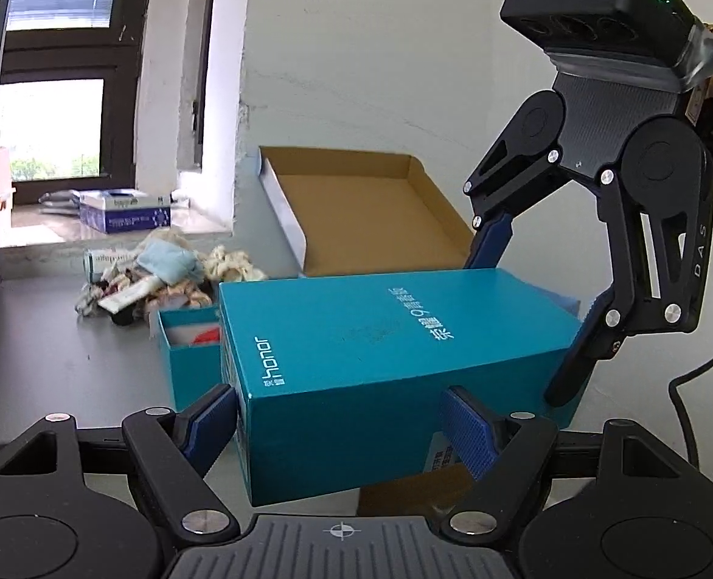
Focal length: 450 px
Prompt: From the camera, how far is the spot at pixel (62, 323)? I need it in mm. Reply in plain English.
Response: The image puts the spot at pixel (62, 323) at a depth of 441 millimeters.

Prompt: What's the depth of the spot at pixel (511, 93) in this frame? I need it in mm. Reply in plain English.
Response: As far as I can tell, the spot at pixel (511, 93) is 913 millimeters from the camera.

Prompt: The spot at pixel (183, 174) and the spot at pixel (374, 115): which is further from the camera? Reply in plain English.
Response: Looking at the spot at pixel (183, 174) and the spot at pixel (374, 115), the one further back is the spot at pixel (183, 174).

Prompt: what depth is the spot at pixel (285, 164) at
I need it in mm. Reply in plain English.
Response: From where the picture was taken, the spot at pixel (285, 164) is about 768 millimeters away.

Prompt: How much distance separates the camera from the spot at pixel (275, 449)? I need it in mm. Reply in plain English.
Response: From where the picture was taken, the spot at pixel (275, 449) is about 127 millimeters away.

